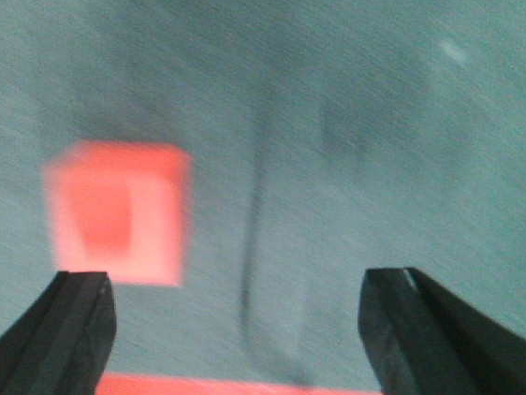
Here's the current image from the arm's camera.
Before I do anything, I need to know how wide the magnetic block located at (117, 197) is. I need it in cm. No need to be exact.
Around 5 centimeters across.
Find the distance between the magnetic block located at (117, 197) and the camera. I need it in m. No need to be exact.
The magnetic block located at (117, 197) sits about 0.16 meters away.
